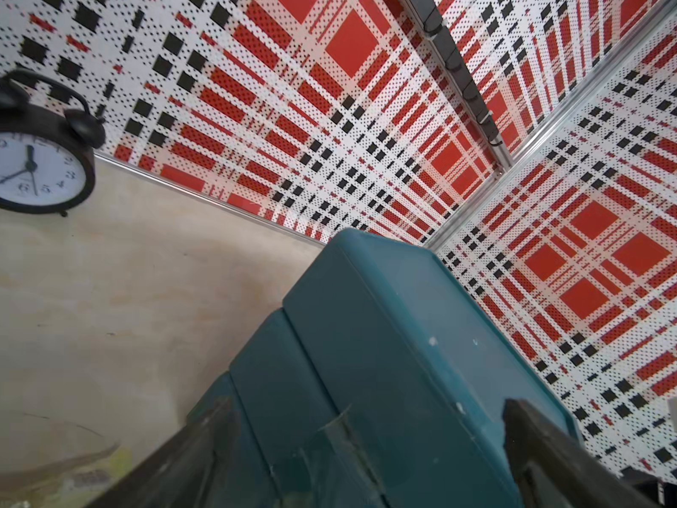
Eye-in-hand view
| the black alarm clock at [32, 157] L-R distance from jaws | Left: 30 centimetres |
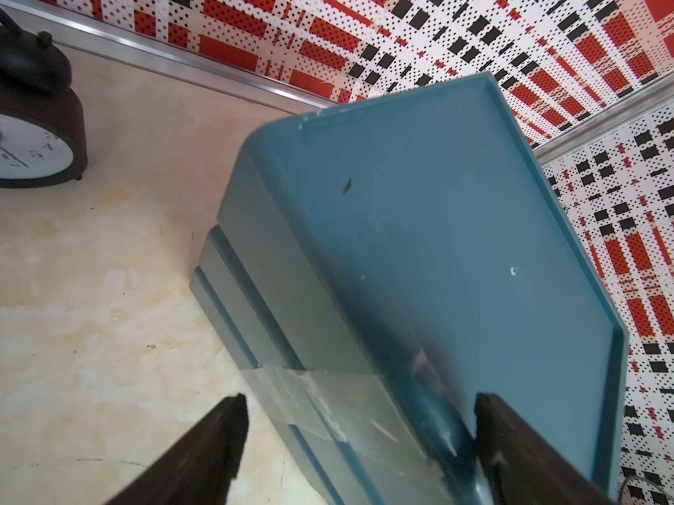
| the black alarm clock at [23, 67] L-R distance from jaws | Left: 19 centimetres |
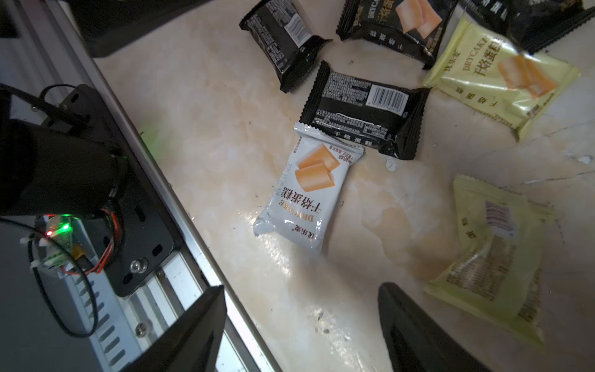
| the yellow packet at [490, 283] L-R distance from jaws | Right: 11 centimetres |
